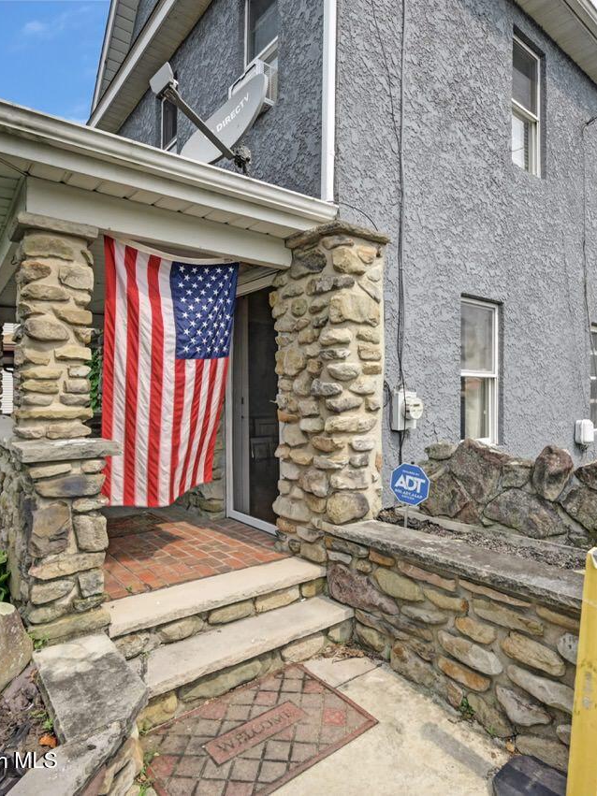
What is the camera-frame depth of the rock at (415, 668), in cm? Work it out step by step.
Edge pixels: (390, 650), (435, 684)
True size across the line of sight ≈ 29.3 cm
Size in the image = √((435 - 390)² + (684 - 650)²) = 56 px
Focal length ≈ 470 px
Distance from the camera = focal length · true size / size in the image = 470 · 29.3 / 56 = 245.9 cm
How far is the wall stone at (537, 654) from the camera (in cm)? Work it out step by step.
Edge pixels: (502, 641), (565, 668)
True size across the line of sight ≈ 29.2 cm
Size in the image = √((565 - 502)² + (668 - 641)²) = 69 px
Distance from the camera = focal length · true size / size in the image = 470 · 29.2 / 69 = 198.9 cm
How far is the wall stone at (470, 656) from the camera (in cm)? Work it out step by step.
Edge pixels: (438, 637), (503, 670)
True size across the line of sight ≈ 34.2 cm
Size in the image = √((503 - 438)² + (670 - 637)²) = 73 px
Distance from the camera = focal length · true size / size in the image = 470 · 34.2 / 73 = 220.2 cm
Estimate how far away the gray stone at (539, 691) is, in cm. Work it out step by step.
Edge pixels: (506, 674), (572, 702)
True size across the line of sight ≈ 29.4 cm
Size in the image = √((572 - 506)² + (702 - 674)²) = 72 px
Distance from the camera = focal length · true size / size in the image = 470 · 29.4 / 72 = 191.9 cm
